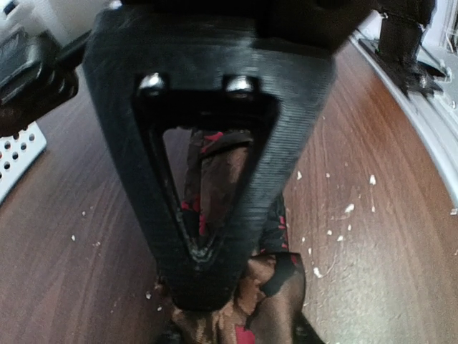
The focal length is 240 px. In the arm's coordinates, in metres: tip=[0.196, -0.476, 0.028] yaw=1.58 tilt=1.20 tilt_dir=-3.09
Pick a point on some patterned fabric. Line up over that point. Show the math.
Patterned fabric: pixel (262, 312)
Going straight down, the gripper lands at: (237, 304)
Gap right in the picture ≈ 0.011 m
Gap up in the picture ≈ -0.009 m
Picture right, in the arm's axes = (cos(yaw), sin(yaw)) = (cos(1.58), sin(1.58)) = (-0.009, 1.000)
Picture up, in the arm's axes = (-sin(yaw), cos(yaw)) = (-1.000, -0.009)
Move = gap right × picture right + gap up × picture up = 0.011 × (-0.009, 1.000) + (-0.009) × (-1.000, -0.009) = (0.009, 0.011) m
Goal = tip + move = (0.196, -0.476) + (0.009, 0.011) = (0.205, -0.465) m
Length of the move = √(0.009² + 0.011²) = 0.014 m
Lined up to begin with (within 0.02 m)? 0.014 < 0.02, so yes
